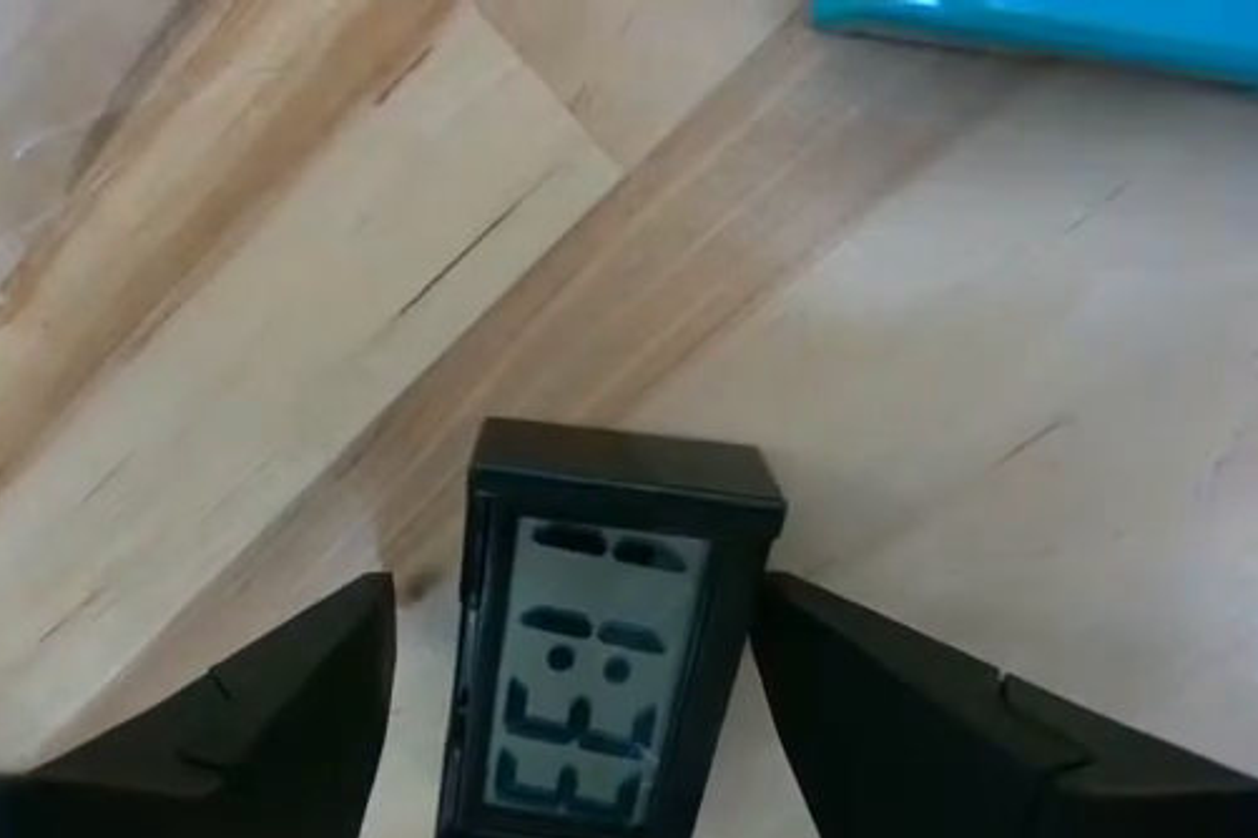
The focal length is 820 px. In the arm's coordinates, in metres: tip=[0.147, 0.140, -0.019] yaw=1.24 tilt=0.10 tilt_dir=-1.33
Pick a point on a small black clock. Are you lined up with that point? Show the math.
Small black clock: at (608, 658)
Where the gripper would land: (584, 600)
Gap right in the image ≈ 0.002 m
Gap up in the image ≈ 0.005 m (measured in the arm's xy plane; from this camera angle, the point appears below the landing spot)
Image right, in the arm's axes = (cos(yaw), sin(yaw)) = (cos(1.24), sin(1.24)) = (0.325, 0.946)
Image up, in the arm's axes = (-sin(yaw), cos(yaw)) = (-0.946, 0.325)
Move = gap right × image right + gap up × image up = 0.002 × (0.325, 0.946) + 0.005 × (-0.946, 0.325) = (-0.004, 0.004) m
Target = tip + move = (0.147, 0.140) + (-0.004, 0.004) = (0.143, 0.144) m
Length of the move = √((-0.004)² + 0.004²) = 0.006 m
Lined up (within 0.02 m)? 0.006 < 0.02, so yes
